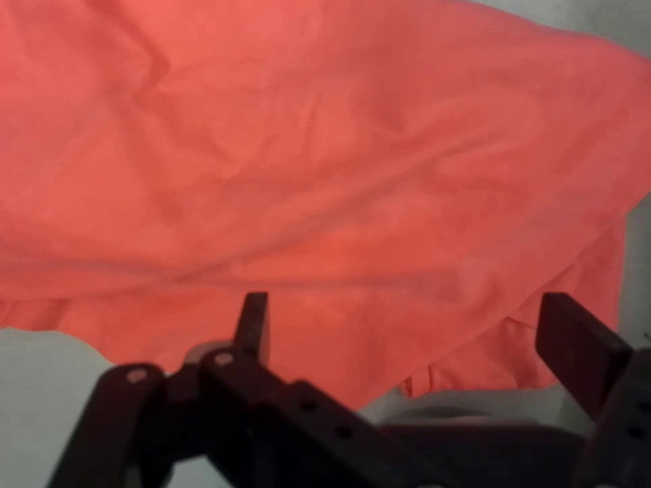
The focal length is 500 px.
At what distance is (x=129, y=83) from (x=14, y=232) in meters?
0.097

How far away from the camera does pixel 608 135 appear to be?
258 mm

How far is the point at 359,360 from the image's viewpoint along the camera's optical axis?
0.313 m

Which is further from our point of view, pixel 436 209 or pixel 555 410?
pixel 555 410

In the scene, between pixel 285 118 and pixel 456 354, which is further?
pixel 456 354

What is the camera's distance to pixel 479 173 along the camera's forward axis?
25.6 cm

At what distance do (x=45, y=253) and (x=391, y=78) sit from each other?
0.652 ft

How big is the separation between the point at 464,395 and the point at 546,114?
18.8 cm

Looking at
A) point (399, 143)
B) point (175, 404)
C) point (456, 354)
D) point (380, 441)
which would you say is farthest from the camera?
point (456, 354)

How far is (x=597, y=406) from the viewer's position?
0.133 metres

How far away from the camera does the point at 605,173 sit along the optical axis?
0.869 feet

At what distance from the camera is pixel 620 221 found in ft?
0.964

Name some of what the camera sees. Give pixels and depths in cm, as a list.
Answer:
- shirt (276, 156): 25.1 cm

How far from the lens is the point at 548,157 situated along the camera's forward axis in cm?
25.7

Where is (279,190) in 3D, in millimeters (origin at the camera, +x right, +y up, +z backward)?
(-23, 27, -250)

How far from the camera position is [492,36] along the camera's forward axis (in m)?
0.243

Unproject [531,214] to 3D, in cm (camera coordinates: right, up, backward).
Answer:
(10.8, 1.5, -26.5)

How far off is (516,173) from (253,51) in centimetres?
14.8
